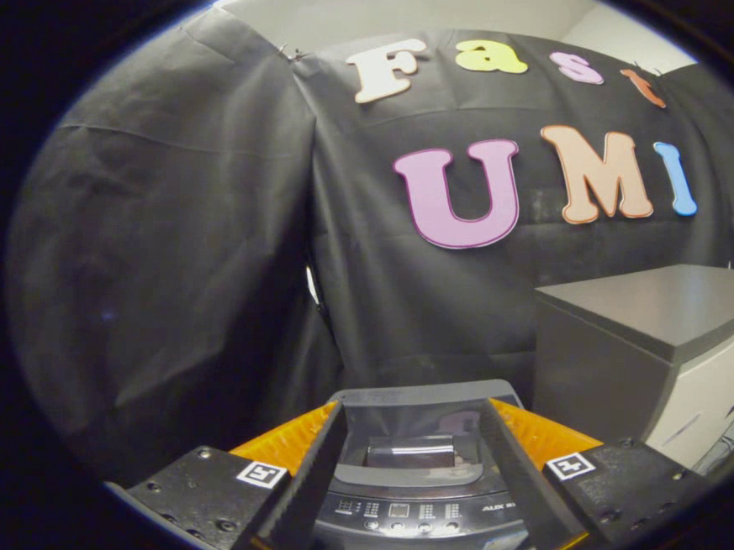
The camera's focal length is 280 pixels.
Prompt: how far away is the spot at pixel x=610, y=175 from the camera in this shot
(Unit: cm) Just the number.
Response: 43.7

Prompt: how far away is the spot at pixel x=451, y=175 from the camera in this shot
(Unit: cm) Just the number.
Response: 59.9

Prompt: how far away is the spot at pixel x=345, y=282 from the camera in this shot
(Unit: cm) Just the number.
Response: 62.0

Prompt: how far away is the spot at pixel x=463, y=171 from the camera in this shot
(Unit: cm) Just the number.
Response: 58.6

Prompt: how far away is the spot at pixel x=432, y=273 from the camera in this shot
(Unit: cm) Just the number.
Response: 65.0

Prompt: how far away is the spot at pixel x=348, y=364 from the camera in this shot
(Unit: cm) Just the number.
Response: 63.7

